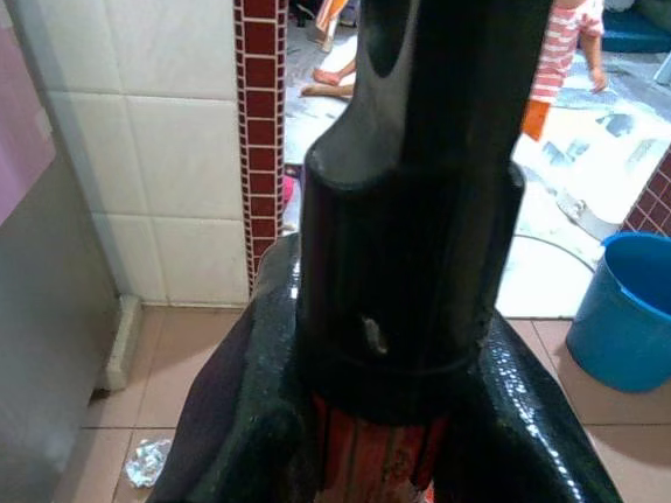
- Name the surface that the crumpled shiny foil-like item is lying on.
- The tiled floor
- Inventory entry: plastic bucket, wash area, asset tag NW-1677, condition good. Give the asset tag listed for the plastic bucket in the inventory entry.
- The asset tag listed for the plastic bucket is NW-1677.
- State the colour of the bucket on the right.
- Blue
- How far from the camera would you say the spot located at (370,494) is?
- 0.069 meters
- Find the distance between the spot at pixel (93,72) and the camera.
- 0.741 meters
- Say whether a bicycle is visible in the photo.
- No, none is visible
